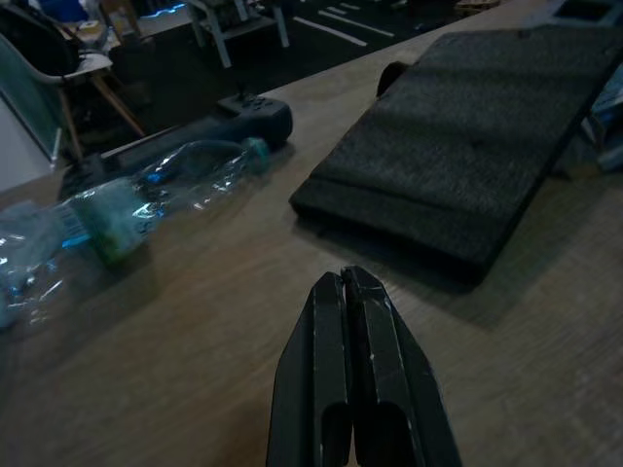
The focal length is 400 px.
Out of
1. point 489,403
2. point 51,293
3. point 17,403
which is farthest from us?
point 51,293

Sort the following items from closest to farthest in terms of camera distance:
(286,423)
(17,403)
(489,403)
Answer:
1. (286,423)
2. (489,403)
3. (17,403)

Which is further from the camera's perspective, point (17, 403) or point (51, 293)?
point (51, 293)

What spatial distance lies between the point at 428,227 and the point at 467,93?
0.414 ft

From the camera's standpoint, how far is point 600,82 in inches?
9.89

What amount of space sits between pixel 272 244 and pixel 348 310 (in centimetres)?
18.5

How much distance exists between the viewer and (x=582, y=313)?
0.186m

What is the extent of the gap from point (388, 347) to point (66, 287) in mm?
269

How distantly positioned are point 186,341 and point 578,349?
0.193 metres

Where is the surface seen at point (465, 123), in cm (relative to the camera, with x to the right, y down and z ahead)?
(9.8, -7.2, 26.0)

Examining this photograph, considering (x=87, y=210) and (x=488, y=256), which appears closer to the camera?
(x=488, y=256)

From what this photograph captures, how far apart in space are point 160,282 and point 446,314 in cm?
17.8

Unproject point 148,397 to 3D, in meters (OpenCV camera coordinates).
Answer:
(-0.084, 0.082, 0.198)

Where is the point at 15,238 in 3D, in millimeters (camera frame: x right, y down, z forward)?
(-204, 4, 268)

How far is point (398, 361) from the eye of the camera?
7.1 cm

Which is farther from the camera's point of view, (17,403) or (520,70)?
(520,70)

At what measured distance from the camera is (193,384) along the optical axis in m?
0.199

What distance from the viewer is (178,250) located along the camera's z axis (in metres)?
0.282

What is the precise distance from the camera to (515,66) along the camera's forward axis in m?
0.287

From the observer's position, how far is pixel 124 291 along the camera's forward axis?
0.852 feet

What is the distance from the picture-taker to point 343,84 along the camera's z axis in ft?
1.492

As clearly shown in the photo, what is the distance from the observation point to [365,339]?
0.248 feet

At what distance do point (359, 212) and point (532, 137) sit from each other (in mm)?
110
